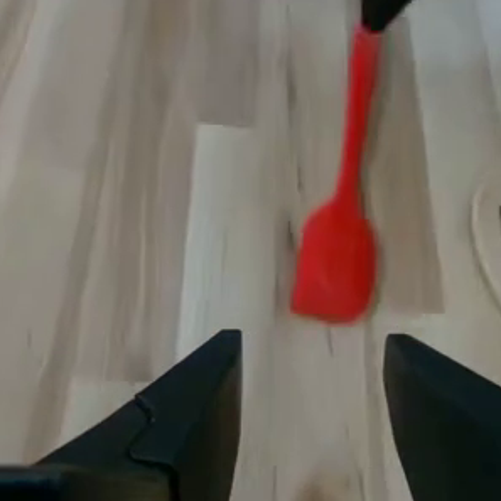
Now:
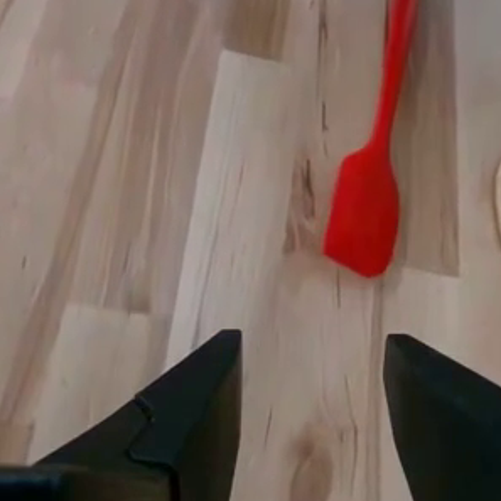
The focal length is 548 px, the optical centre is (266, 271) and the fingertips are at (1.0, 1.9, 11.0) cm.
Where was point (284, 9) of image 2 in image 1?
[253, 77]
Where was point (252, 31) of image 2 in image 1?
[224, 102]
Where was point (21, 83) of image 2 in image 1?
[14, 175]
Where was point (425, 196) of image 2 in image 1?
[401, 238]
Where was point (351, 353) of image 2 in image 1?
[348, 402]
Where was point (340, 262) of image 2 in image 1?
[317, 312]
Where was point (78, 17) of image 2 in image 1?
[62, 108]
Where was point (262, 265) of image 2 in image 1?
[254, 324]
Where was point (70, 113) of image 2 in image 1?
[61, 198]
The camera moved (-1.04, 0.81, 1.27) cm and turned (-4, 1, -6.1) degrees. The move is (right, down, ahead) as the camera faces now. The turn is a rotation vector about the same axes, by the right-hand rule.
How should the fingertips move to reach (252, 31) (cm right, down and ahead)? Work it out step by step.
Same point in image 1: (224, 102)
Lens distortion: small
Without the rotation = (224, 102) rotated by (4, -1, 6.1) degrees = (234, 55)
Shift in y = 55 - 31 = 24 px
Pixels from centre = 55 - 271 = -216 px
Depth = (focal length * move down - pixels from centre * move ahead) / shift = (548 * 0.81 - (-216) * 1.27) / 24 = (443.88 - (-274.32)) / 24 = 718.2 / 24 = 29.9 cm
Right of the camera = (x - centre x) * depth / focal length = (252 - 266) * 29.9 / 548 = -0.8 cm
Down from the camera = (y - centre y) * depth / focal length = (31 - 271) * 29.9 / 548 = -13.1 cm
Offset = (right, down, depth) - fingertips = (-0.8, -13.1, 29.9) - (1.0, 1.9, 11.0) = (-1.8, -15.0, 18.9) cm
Is that point where the fingertips would close? no
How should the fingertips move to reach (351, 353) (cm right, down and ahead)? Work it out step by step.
Same point in image 1: (348, 402)
Lens distortion: small
Without the rotation = (348, 402) rotated by (4, -1, 6.1) degrees = (325, 369)
Shift in x = 325 - 351 = -26 px
Pixels from centre = 325 - 266 = 59 px
Depth = (focal length * move right - pixels from centre * move ahead) / shift = (548 * (-1.04) - 59 * 1.27) / (-26) = (-569.92 - 74.93) / (-26) = -644.85 / (-26) = 24.8 cm
Right of the camera = (x - centre x) * depth / focal length = (351 - 266) * 24.8 / 548 = 3.8 cm
Down from the camera = (y - centre y) * depth / focal length = (353 - 271) * 24.8 / 548 = 3.7 cm
Offset = (right, down, depth) - fingertips = (3.8, 3.7, 24.8) - (1.0, 1.9, 11.0) = (2.8, 1.8, 13.8) cm
Is that point where the fingertips would close? no
